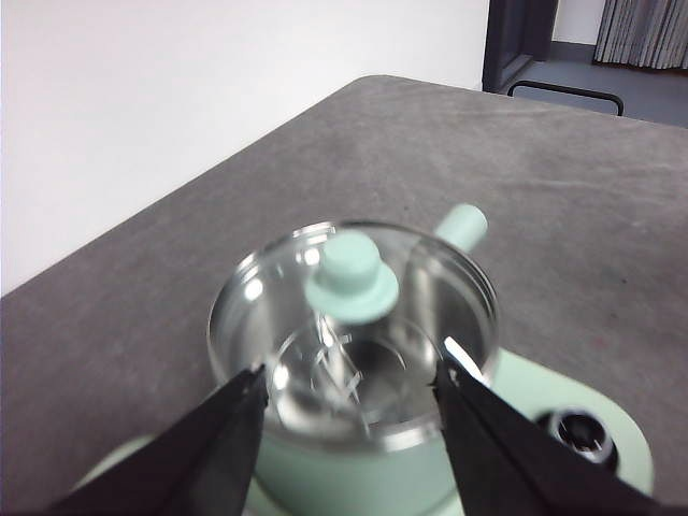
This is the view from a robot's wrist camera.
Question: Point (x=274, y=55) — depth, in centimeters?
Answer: About 73.3 centimeters.

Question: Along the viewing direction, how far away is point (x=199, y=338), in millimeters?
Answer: The camera is 451 millimeters from point (x=199, y=338).

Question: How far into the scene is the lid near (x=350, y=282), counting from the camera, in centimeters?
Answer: The camera is 24.1 centimeters from the lid near (x=350, y=282).

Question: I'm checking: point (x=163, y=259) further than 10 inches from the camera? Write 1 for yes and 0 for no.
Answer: 1

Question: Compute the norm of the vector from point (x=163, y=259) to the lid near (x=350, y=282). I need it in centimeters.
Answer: I get 36.6 centimeters.

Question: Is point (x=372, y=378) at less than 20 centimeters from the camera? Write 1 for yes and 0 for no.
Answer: 0

